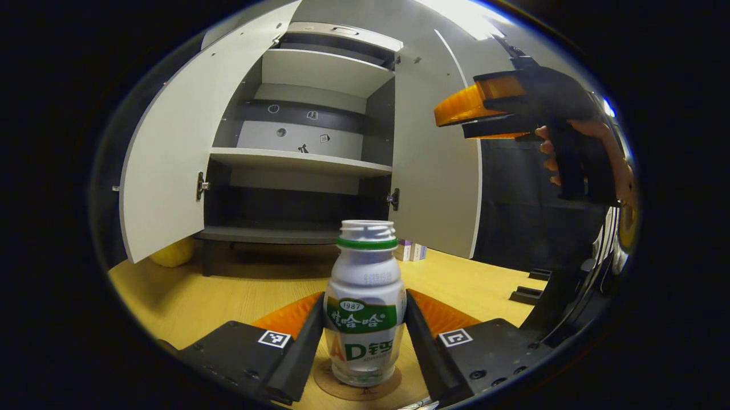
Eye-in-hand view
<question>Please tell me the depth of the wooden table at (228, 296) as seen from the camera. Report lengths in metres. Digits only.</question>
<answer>0.251</answer>
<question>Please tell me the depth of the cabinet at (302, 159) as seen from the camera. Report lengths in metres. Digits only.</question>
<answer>0.383</answer>
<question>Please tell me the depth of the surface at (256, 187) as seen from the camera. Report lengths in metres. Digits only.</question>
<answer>0.567</answer>
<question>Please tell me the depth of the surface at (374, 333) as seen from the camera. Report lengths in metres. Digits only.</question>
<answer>0.090</answer>
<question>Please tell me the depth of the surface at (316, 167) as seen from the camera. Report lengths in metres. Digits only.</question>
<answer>0.486</answer>
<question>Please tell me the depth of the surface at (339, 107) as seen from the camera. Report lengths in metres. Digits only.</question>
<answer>0.664</answer>
